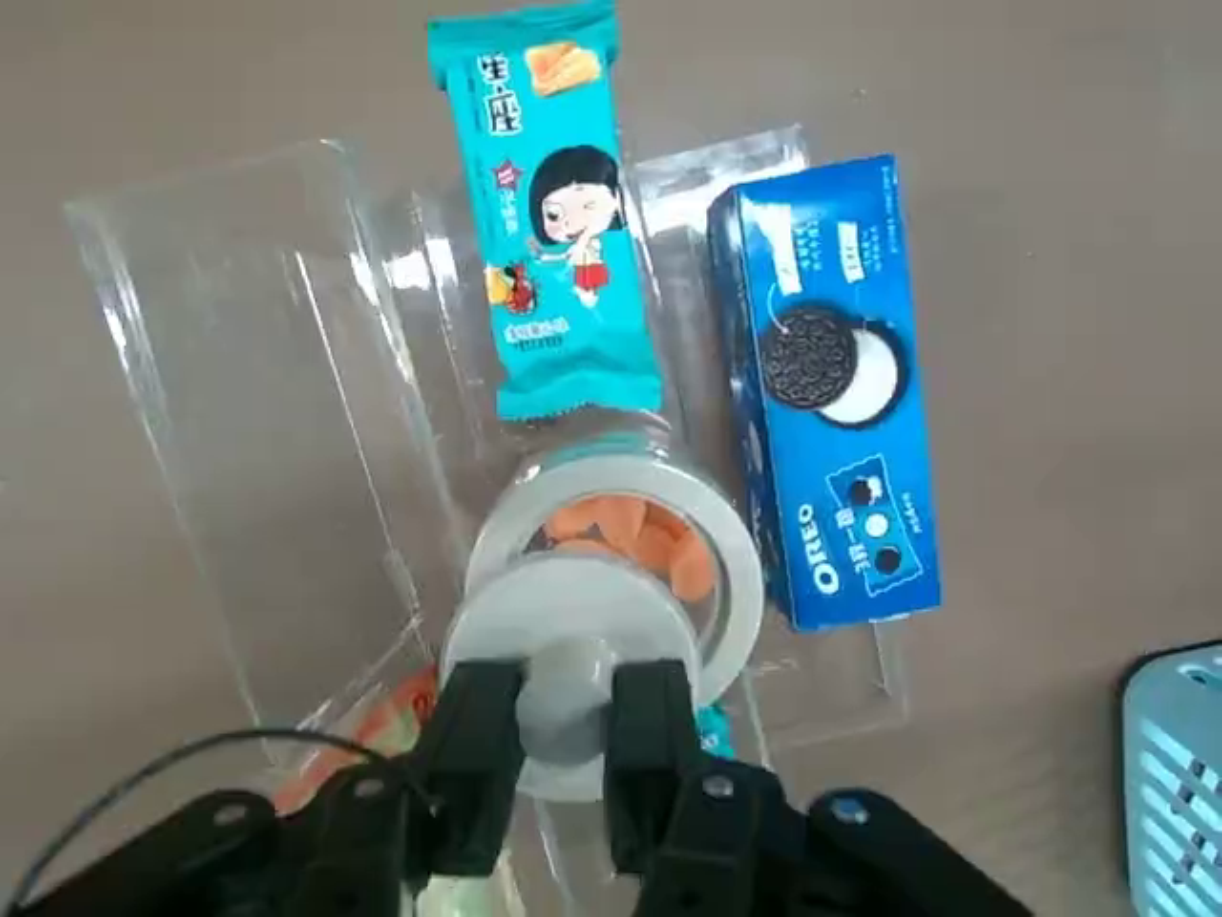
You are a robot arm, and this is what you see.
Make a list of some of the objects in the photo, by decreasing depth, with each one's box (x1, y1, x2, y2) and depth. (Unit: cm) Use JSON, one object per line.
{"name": "light blue plastic basket", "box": [1123, 642, 1222, 917], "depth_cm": 37.4}
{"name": "clear plastic tray", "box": [69, 128, 907, 913], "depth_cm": 34.8}
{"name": "blue Oreo box", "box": [708, 157, 941, 630], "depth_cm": 27.1}
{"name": "teal snack packet", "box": [428, 0, 663, 420], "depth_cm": 21.7}

